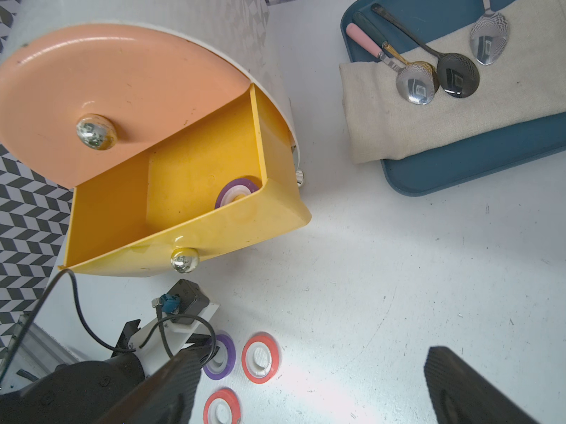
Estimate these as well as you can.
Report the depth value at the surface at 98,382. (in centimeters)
20.3 centimeters
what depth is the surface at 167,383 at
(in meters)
0.072 meters
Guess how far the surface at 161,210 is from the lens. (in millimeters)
297 millimeters
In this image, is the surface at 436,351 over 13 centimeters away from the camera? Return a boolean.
false
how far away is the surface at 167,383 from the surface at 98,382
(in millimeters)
197 millimeters
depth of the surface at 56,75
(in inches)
6.0 inches
